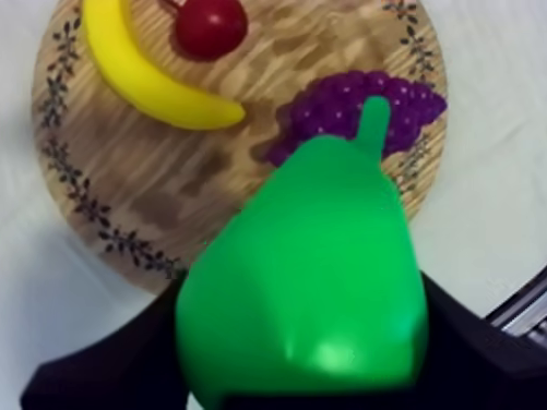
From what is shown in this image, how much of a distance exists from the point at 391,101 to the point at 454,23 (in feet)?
0.43

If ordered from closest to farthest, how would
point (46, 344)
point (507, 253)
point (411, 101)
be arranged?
point (411, 101) → point (46, 344) → point (507, 253)

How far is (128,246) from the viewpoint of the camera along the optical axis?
320 mm

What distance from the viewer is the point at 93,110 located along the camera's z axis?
301mm

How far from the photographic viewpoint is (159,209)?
322 millimetres

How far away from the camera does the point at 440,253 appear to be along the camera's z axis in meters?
0.36

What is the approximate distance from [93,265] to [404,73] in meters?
0.30

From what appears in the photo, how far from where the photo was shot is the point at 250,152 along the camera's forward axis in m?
0.33

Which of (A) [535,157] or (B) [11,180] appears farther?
(A) [535,157]

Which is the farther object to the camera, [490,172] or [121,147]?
[490,172]

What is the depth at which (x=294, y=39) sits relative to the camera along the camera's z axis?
316 mm

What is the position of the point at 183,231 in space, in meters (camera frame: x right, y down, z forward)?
(-0.070, 0.021, 0.327)

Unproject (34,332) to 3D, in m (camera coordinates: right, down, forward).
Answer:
(-0.218, 0.114, 0.326)

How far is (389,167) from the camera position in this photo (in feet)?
1.11

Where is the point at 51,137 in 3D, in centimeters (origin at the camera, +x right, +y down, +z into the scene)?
(-17.4, -5.3, 29.6)

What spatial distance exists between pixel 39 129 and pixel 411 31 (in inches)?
12.38

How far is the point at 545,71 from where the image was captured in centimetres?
35.1

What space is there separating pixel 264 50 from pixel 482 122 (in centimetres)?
20.6

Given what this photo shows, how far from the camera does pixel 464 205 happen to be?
35.8 cm

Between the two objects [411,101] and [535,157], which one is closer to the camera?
[411,101]

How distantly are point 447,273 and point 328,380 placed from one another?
323 mm

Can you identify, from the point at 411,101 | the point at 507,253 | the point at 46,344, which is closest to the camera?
the point at 411,101

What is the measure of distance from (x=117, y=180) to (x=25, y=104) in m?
0.10
